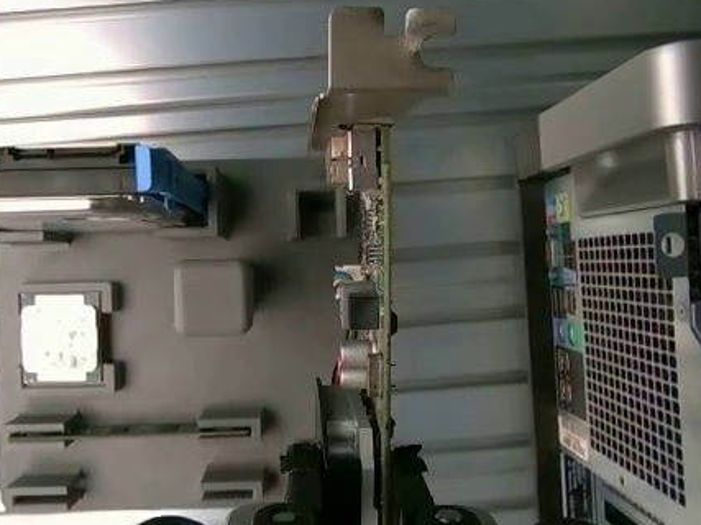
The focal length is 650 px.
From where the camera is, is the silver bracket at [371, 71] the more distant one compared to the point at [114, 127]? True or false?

False.

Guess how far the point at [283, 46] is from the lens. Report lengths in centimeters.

The camera is 38.9cm from the point at [283, 46].

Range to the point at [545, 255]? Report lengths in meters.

The depth is 0.379m.

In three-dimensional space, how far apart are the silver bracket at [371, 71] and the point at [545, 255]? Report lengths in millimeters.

About 275mm apart.

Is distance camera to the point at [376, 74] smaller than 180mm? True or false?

True.

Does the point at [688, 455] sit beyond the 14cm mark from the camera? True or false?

True.

